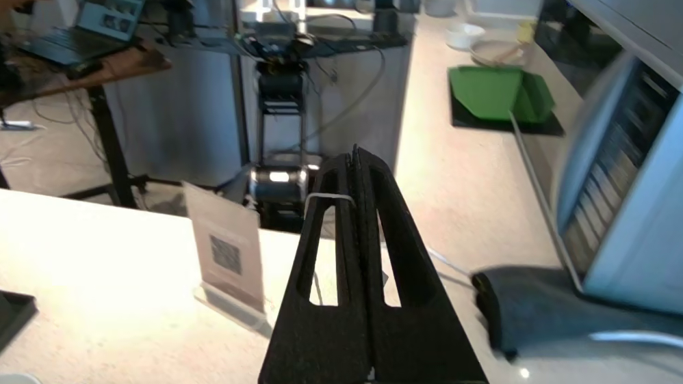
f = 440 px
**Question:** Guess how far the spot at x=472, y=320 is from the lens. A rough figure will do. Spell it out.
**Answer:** fifty-two centimetres

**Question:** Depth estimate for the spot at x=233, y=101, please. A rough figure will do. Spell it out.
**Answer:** one hundred sixty-two centimetres

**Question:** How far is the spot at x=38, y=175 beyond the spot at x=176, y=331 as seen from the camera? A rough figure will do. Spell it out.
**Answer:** one hundred forty-seven centimetres

